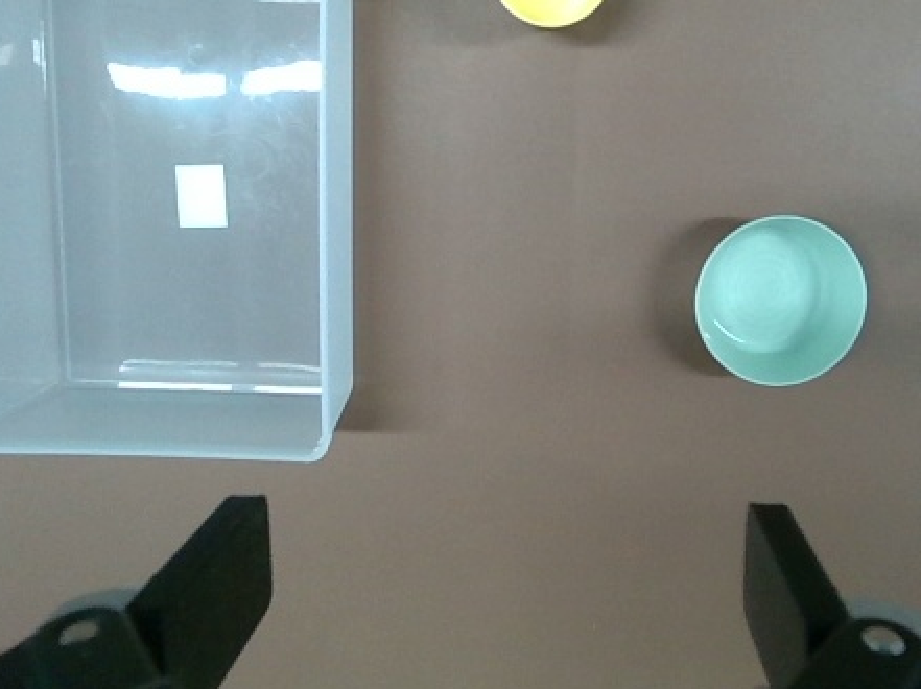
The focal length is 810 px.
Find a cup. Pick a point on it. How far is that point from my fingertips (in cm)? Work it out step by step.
Where the fingertips would meet: at (509, 548), depth: about 16.4 cm
Cup: at (784, 295), depth: about 60.6 cm
Ahead = object depth - fingertip depth = 60.6 - 16.4 = 44.2 cm
Right of the fingertips: about 17.8 cm
Down from the fingertips: about -2.3 cm
Total distance = sqrt(ahead^2 + right^2 + down^2) = sqrt(44.2^2 + 17.8^2 + (-2.3)^2) = 47.7 cm
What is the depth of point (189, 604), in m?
0.118
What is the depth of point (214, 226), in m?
0.592
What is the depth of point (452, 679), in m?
0.640
